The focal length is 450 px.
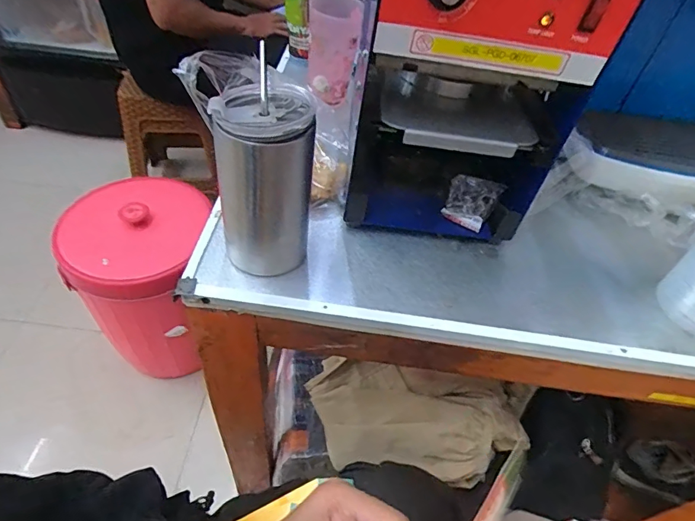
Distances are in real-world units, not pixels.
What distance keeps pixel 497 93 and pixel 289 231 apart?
253 millimetres

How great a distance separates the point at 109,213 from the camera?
3.483 feet

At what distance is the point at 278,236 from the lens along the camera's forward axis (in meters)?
0.457

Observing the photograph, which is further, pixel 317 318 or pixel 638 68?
pixel 638 68

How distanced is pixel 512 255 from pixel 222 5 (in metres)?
1.485

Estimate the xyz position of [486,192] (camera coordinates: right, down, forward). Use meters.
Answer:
(0.159, -0.078, 0.520)

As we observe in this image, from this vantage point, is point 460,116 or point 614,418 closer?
point 460,116

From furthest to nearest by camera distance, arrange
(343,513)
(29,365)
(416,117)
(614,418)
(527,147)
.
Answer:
(29,365)
(614,418)
(416,117)
(527,147)
(343,513)

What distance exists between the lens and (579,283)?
532 mm

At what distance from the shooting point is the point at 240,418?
0.699 metres

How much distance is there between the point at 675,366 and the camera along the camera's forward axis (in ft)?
1.492

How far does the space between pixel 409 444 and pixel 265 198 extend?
447 mm

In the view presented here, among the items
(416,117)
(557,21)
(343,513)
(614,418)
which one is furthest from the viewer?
(614,418)

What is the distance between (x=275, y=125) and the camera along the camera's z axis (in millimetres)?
372

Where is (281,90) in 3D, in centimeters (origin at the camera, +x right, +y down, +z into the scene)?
(-5.8, -15.0, 40.1)

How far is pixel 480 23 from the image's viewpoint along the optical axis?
14.28 inches

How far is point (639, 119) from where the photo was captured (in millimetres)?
625

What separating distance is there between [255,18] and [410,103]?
41.95 inches

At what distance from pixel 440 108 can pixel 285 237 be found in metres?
0.227

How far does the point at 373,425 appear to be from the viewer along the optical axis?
691mm

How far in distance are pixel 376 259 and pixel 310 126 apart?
0.186 meters

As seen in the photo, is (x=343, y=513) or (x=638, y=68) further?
(x=638, y=68)

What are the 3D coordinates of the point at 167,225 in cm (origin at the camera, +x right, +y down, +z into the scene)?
(-42.1, -8.1, 106.3)
